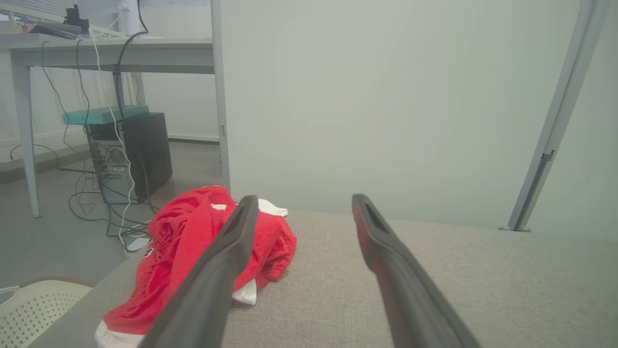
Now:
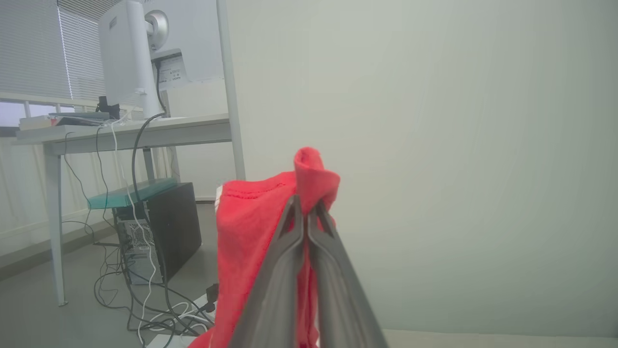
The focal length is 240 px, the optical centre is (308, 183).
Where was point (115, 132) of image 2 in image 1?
[97, 46]
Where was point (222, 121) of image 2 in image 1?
[206, 46]
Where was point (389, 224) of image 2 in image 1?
[341, 150]
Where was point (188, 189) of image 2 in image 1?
[159, 119]
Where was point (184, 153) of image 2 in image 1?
[150, 87]
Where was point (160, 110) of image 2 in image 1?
[142, 28]
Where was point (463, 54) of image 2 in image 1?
[414, 13]
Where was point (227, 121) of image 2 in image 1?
[210, 46]
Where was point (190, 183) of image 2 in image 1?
[162, 114]
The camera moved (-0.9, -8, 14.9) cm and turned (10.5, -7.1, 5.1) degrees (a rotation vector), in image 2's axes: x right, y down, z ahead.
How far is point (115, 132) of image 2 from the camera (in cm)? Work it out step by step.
Match in image 1: (97, 46)
Lens distortion: too large to triangulate
Estimated depth ~ 72.9 cm
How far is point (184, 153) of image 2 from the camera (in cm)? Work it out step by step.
Match in image 1: (150, 87)
Lens distortion: small
With the camera's turn undone = (150, 87) rotated by (-10.5, 7.1, -5.1) degrees = (191, 151)
Disparity in x = 191 - 184 = 7 px, too small to triangulate
Estimated depth ~ 279.6 cm
